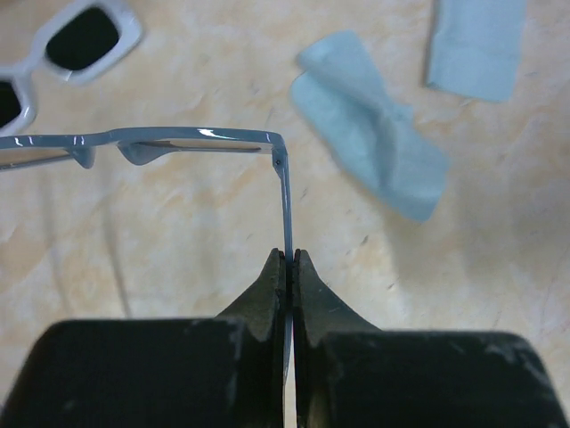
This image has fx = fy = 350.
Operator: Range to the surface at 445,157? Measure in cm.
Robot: The depth is 24.4 cm.
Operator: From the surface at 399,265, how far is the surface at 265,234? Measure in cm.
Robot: Estimated: 9.7 cm.
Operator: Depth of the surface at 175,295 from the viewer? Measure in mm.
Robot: The camera is 231 mm from the surface at 175,295.
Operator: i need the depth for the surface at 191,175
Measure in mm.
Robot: It's 233 mm away.
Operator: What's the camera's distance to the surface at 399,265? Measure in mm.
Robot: Somewhere near 246 mm.
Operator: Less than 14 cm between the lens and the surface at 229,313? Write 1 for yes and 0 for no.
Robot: 1
